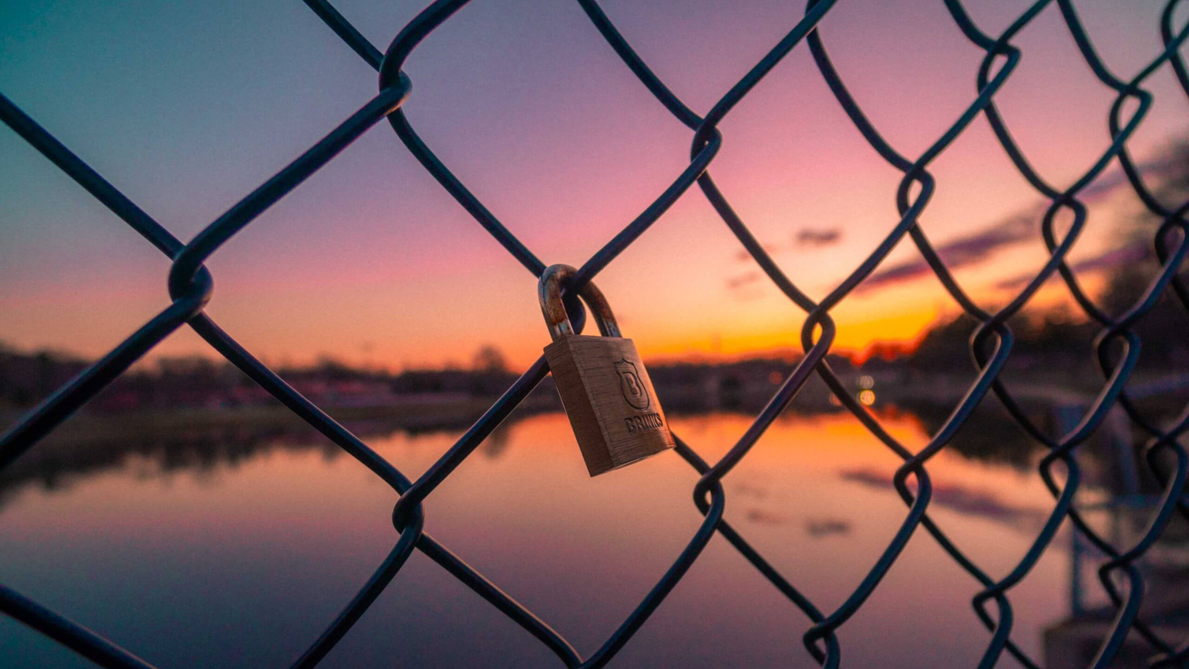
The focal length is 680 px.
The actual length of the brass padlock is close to 43 mm.
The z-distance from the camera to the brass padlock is 138 mm.
